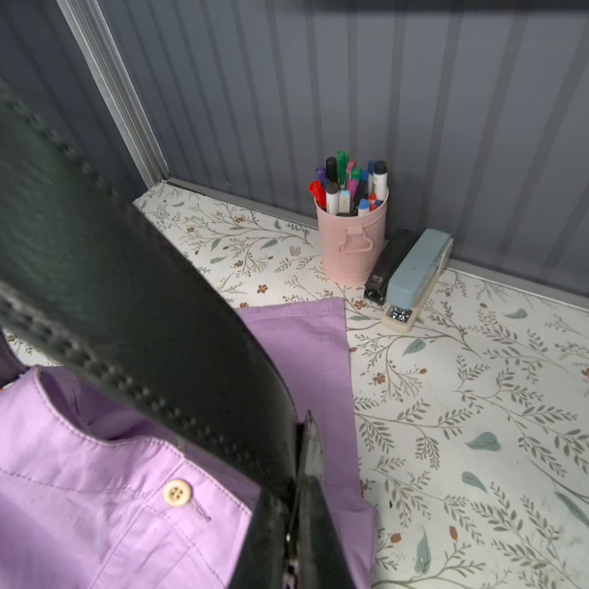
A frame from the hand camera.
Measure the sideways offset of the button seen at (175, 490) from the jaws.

Left by 0.07 m.

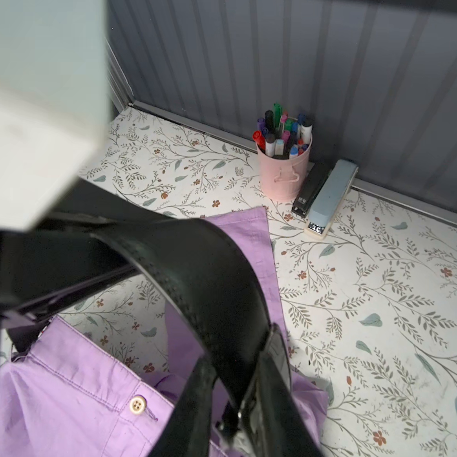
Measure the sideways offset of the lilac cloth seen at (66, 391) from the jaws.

Left by 0.16 m.

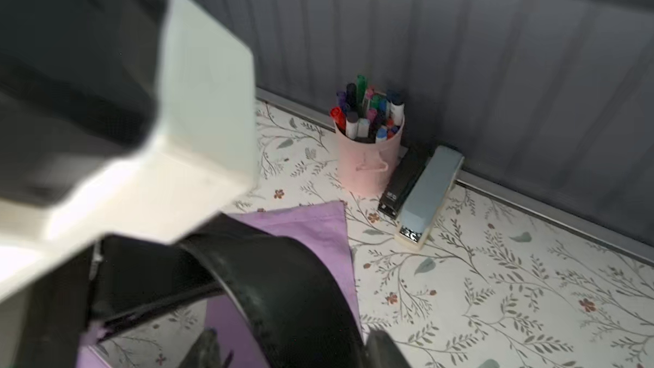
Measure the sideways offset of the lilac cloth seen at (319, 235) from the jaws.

Right by 0.03 m.

